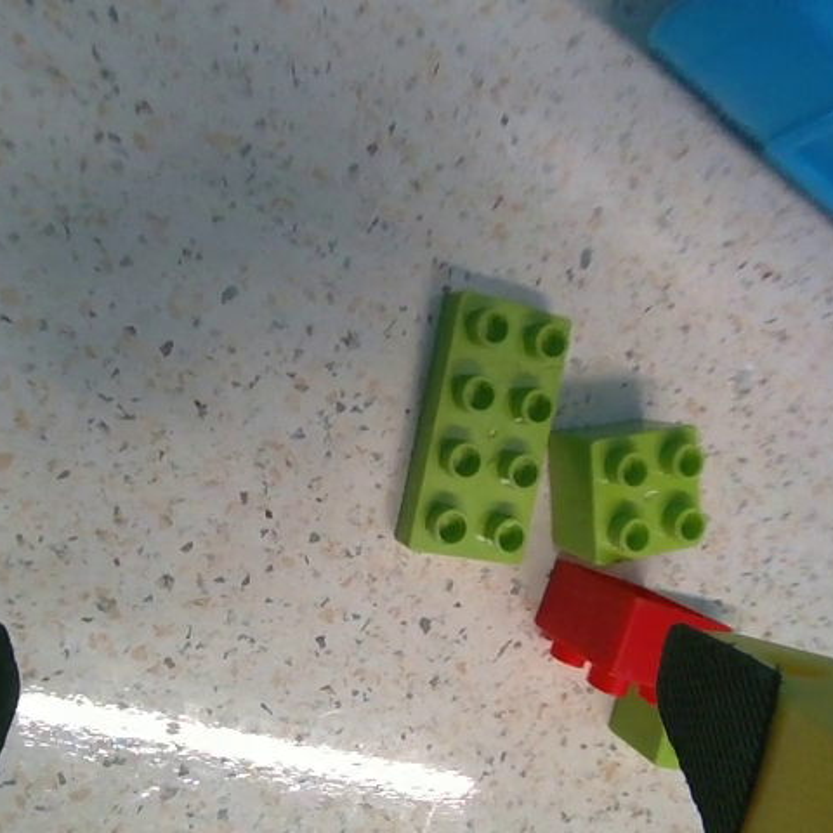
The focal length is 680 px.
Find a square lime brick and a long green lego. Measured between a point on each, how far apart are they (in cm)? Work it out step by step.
Square lime brick: at (627, 476), depth ≈ 16.4 cm
Long green lego: at (495, 372), depth ≈ 16.3 cm
Offset across the image ≈ 4.1 cm
Depth offset = 16.4 − 16.3 = 0.1 cm
Distance = √(offset across the image² + depth offset²) = √(4.1² + 0.1²) = 4.1 cm
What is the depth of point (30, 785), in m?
0.151
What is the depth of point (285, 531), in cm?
16.3
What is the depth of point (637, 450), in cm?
16.5
